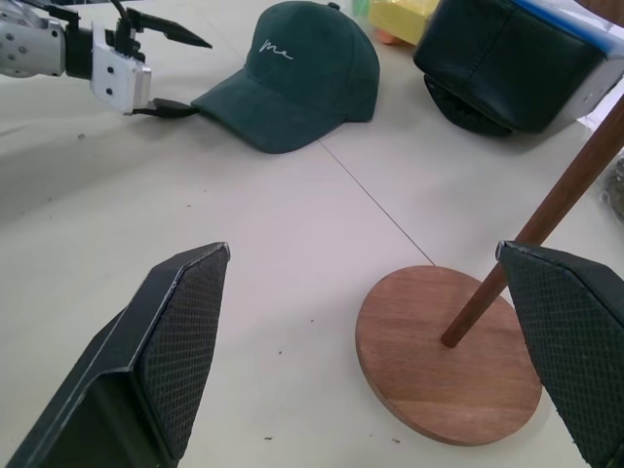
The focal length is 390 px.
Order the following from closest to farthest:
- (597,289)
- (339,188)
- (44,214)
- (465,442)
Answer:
1. (597,289)
2. (465,442)
3. (44,214)
4. (339,188)

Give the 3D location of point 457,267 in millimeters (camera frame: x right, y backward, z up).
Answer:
(142, -365, -32)

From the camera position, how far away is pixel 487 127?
1.678 ft

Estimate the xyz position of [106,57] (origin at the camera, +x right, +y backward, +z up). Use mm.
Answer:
(-185, -350, 162)

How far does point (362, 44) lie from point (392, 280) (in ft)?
1.022

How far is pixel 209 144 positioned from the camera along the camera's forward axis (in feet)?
1.412

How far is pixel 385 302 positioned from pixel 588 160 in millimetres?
182

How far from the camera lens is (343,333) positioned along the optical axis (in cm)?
30.3

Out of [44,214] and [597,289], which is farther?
[44,214]

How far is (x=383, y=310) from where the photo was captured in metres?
0.310

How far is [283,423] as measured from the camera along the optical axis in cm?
25.3

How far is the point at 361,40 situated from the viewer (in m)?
0.476

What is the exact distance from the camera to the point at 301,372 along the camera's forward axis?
0.277 m

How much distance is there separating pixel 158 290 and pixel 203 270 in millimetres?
14

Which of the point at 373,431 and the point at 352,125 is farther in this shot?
the point at 352,125

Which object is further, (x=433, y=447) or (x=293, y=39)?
(x=293, y=39)

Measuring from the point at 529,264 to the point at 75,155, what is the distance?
423 mm

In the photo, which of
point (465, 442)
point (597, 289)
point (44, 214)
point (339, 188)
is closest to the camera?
point (597, 289)

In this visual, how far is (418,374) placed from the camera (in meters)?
0.279

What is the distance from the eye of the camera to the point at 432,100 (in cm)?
56.8

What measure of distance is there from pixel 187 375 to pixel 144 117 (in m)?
0.438

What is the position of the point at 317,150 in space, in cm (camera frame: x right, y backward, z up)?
(1.1, -45.6, 9.8)

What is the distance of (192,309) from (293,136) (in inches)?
15.35
